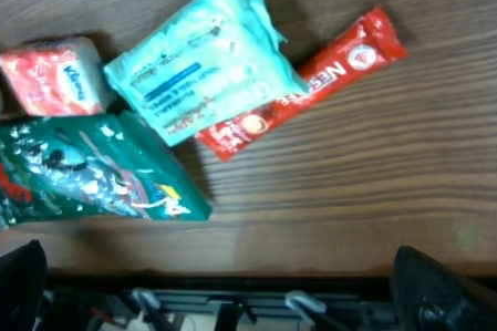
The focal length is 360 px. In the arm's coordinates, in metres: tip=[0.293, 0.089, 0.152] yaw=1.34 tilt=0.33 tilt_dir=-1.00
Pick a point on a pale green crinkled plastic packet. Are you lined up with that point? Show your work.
Pale green crinkled plastic packet: pixel (207, 69)
Going straight down, the gripper lands at: (276, 45)
Error right in the image ≈ -0.041 m
Error up in the image ≈ -0.021 m
Image right, in the arm's axes = (cos(yaw), sin(yaw)) = (cos(1.34), sin(1.34)) = (0.229, 0.973)
Image up, in the arm's axes = (-sin(yaw), cos(yaw)) = (-0.973, 0.229)
Move = error right × image right + error up × image up = -0.041 × (0.229, 0.973) + (-0.021) × (-0.973, 0.229) = (0.011, -0.045) m
Goal = tip + move = (0.293, 0.089) + (0.011, -0.045) = (0.304, 0.044) m
Length of the move = √(0.011² + (-0.045)²) = 0.046 m
Lined up (within 0.02 m)? 0.046 ≥ 0.02, so no
